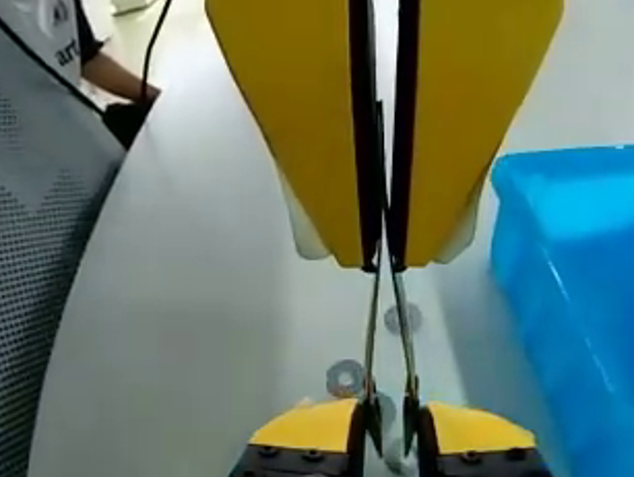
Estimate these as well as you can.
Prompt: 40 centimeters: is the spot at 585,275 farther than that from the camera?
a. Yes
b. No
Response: b

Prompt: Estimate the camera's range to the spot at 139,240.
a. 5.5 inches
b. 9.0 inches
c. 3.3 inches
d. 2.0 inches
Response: b

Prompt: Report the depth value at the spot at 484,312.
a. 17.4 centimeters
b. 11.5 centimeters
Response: a

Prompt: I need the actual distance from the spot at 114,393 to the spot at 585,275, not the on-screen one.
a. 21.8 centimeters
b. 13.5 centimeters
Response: a

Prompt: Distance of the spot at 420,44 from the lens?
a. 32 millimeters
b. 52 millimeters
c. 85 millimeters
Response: b

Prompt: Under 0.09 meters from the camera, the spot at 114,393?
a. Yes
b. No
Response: b

